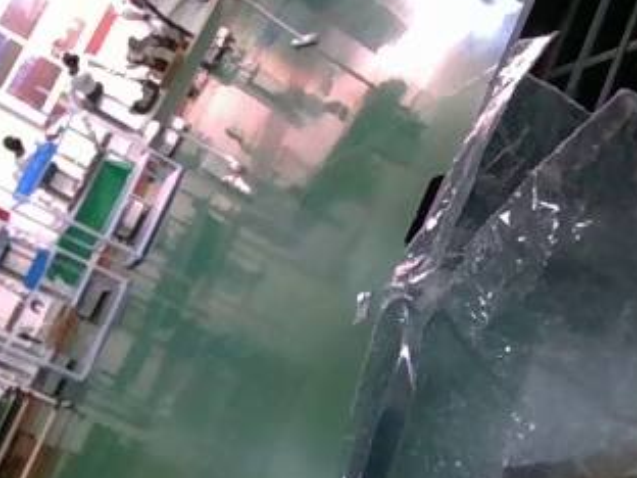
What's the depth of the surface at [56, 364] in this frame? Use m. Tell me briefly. Estimated at 6.17 m.
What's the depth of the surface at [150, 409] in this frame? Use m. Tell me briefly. Estimated at 4.56 m.
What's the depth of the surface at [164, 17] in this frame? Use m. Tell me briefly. Estimated at 4.56 m.
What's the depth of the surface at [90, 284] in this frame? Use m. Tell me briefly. Estimated at 6.43 m.
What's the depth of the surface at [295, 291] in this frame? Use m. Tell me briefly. Estimated at 3.58 m.
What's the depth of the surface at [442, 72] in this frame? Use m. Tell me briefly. Estimated at 3.42 m.
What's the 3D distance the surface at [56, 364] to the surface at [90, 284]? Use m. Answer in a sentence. They're about 0.70 m apart.
